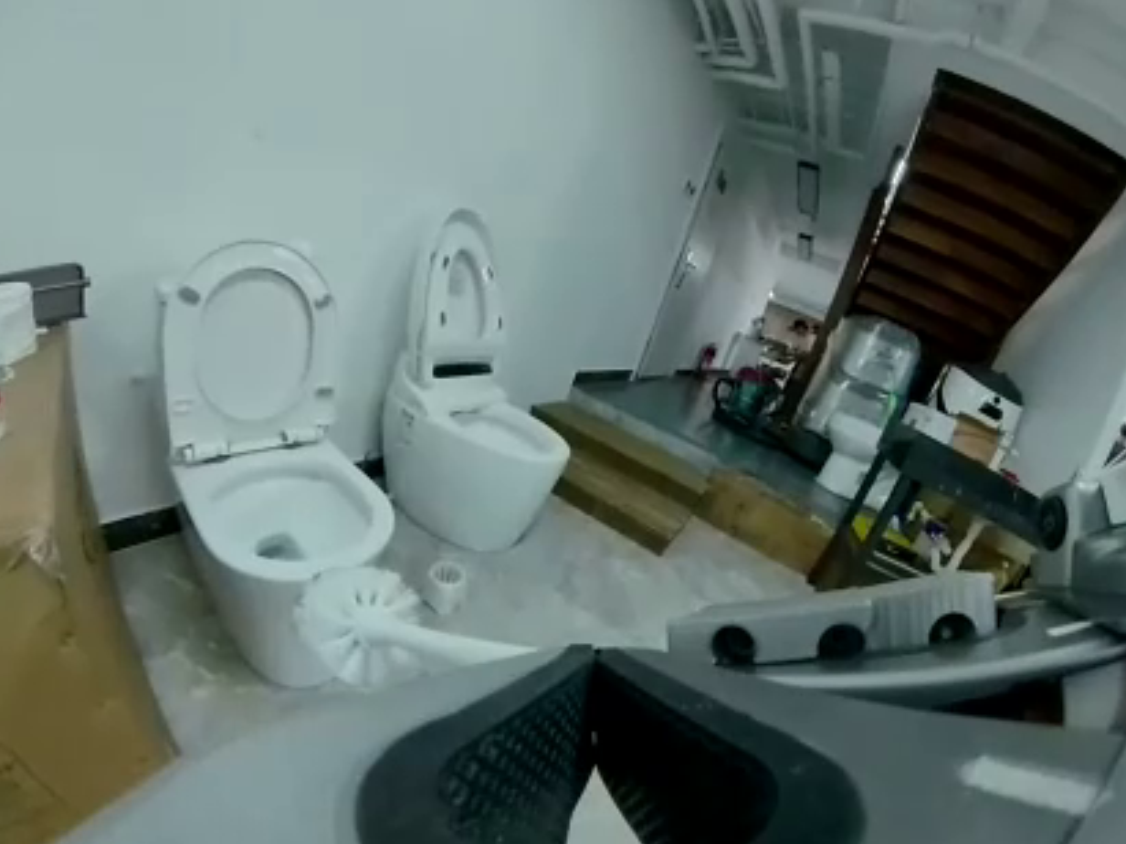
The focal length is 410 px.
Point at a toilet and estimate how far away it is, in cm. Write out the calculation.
Location: (475, 464)
Edge pixels: (411, 290), (508, 547)
Apparent size = √((508 − 411)² + (547 − 290)²) = 275 px
True size ≈ 84.1 cm
Distance = focal length × true size / apparent size = 410 × 84.1 / 275 = 125.4 cm
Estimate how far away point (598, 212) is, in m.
1.892
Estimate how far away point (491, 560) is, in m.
1.286
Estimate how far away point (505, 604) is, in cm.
113.3
